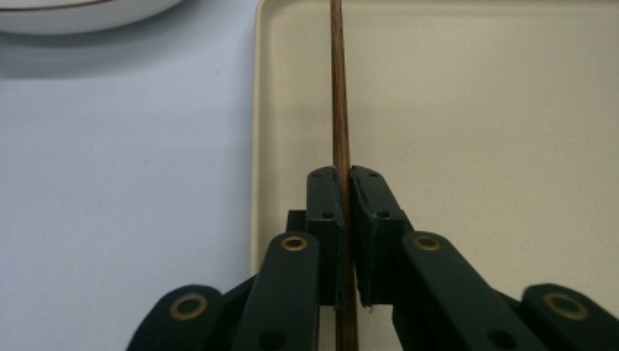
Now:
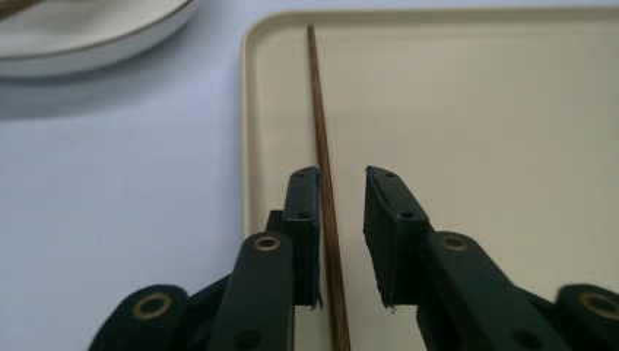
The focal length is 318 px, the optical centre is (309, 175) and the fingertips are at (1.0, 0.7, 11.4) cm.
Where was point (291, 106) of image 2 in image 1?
[307, 92]
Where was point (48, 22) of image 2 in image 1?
out of view
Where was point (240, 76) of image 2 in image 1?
[253, 49]
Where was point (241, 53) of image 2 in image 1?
[256, 20]
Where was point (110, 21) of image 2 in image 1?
out of view
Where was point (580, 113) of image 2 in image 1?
out of view
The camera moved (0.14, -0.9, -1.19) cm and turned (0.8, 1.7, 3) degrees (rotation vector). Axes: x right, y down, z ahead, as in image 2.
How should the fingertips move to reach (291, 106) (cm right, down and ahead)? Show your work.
Match in image 1: (307, 92)
Lens distortion: small
Corrected for the turn = (307, 92) rotated by (-0.8, -1.7, -3) degrees = (293, 97)
Disparity in y = 97 - 106 = -9 px, too small to triangulate
Depth by eye ~ 17.4 cm
Right of the camera = (x - centre x) * depth / focal length = (291 - 309) * 17.4 / 318 = -1.0 cm
Down from the camera = (y - centre y) * depth / focal length = (106 - 175) * 17.4 / 318 = -3.8 cm
From the fingertips = (right, down, depth) - fingertips = (-1.0, -3.8, 17.4) - (1.0, 0.7, 11.4) = (-2.0, -4.5, 6.0) cm
Would closing now pinch that exact spot? no
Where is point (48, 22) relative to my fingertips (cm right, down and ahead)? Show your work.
Match in image 1: out of view, so can't triangulate
Depth by eye ~ 19.4 cm
Right of the camera ~ -16.1 cm
Down from the camera ~ -9.4 cm
From the fingertips = (right, down, depth) - fingertips = (-16.1, -9.4, 19.4) - (1.0, 0.7, 11.4) = (-17.1, -10.1, 8.0) cm
Would closing now pinch that exact spot? no
